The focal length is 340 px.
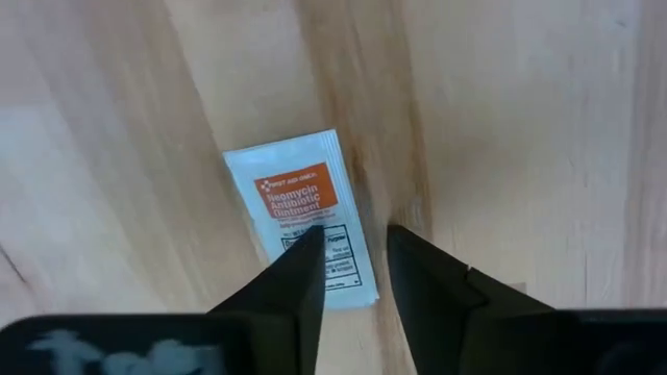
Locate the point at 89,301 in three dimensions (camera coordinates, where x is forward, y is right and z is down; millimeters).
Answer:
(127, -91, 44)

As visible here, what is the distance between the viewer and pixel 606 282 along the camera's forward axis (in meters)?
0.11

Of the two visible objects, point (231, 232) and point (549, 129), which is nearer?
point (549, 129)

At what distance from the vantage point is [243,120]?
9.3 centimetres

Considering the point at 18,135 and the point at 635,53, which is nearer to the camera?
the point at 635,53

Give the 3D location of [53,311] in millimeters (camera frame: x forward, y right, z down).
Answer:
(131, -108, 49)

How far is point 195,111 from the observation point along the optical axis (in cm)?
9.3

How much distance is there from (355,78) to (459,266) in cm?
5.2

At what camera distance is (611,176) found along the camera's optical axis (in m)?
0.09

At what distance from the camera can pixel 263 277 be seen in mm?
72

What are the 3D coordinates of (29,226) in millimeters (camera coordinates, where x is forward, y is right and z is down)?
(114, -102, 14)

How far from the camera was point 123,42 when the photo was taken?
0.284ft

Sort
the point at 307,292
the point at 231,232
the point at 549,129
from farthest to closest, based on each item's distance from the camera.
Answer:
the point at 231,232 → the point at 549,129 → the point at 307,292

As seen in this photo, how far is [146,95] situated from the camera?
92 mm

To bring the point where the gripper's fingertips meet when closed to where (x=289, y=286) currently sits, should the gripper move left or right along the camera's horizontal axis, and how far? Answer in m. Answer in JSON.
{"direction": "left", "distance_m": 0.019}

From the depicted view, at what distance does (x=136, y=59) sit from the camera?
88mm

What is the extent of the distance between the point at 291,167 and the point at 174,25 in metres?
0.05

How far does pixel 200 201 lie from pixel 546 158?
3.94 inches

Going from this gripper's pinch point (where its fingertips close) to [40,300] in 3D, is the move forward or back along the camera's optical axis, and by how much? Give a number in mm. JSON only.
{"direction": "forward", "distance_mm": 20}

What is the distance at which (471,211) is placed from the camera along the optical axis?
99 millimetres

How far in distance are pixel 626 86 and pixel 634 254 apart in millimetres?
52

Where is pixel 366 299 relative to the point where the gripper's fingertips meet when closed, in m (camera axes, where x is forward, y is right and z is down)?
(0.007, 0.001, 0.020)

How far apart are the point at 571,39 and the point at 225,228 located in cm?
10.6

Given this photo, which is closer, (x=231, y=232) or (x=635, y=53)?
(x=635, y=53)

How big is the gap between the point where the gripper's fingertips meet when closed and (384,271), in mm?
12

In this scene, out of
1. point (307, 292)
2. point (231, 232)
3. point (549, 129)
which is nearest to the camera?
point (307, 292)

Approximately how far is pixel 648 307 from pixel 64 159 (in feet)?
0.62
